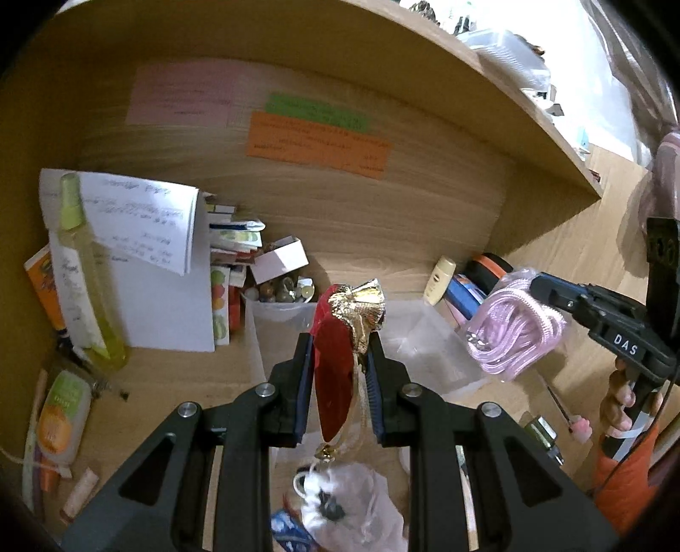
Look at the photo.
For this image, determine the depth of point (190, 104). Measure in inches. 9.1 in.
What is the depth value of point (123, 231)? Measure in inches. 6.1 in.
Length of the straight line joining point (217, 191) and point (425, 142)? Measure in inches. 12.6 in.
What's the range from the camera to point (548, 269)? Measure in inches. 15.2 in.
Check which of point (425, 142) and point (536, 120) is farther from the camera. Point (425, 142).
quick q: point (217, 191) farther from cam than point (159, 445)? Yes.
